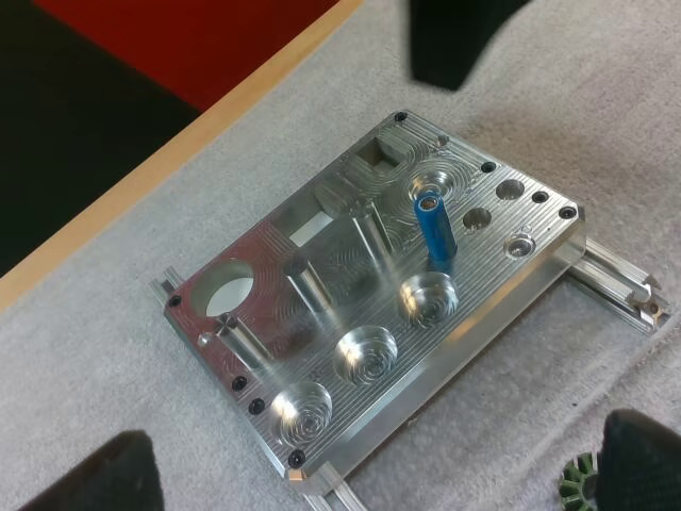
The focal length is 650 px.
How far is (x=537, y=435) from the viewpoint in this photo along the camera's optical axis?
39.2 cm

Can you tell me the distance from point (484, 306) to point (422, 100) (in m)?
0.276

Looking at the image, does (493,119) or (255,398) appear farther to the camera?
(493,119)

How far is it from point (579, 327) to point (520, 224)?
79mm

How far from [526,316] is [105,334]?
347 millimetres

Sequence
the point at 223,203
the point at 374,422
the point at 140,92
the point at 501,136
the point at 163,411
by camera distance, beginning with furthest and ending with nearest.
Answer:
the point at 140,92 → the point at 223,203 → the point at 501,136 → the point at 163,411 → the point at 374,422

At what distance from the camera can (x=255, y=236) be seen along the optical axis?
0.483 meters

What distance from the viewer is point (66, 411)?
0.518 metres

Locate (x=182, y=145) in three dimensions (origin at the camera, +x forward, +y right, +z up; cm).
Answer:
(68.5, -18.0, 12.8)

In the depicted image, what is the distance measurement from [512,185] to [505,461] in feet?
0.582

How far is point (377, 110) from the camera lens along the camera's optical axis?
615 millimetres

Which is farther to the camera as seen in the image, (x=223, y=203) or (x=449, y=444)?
(x=223, y=203)

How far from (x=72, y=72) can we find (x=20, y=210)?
216 mm

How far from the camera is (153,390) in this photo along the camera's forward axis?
50.3 cm

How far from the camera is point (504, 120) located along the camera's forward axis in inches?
21.81

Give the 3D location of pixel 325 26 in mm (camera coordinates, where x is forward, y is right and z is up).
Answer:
(731, -32, 270)

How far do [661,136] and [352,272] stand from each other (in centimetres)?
26.1

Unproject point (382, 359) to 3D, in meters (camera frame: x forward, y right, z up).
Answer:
(0.391, 0.017, -0.056)

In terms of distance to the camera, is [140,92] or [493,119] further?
[140,92]

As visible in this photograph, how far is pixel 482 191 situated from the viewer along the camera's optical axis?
17.36 inches

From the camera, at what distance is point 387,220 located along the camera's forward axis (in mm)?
451

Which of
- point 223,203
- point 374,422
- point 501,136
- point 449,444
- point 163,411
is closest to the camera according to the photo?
point 374,422

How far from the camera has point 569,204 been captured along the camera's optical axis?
16.20 inches
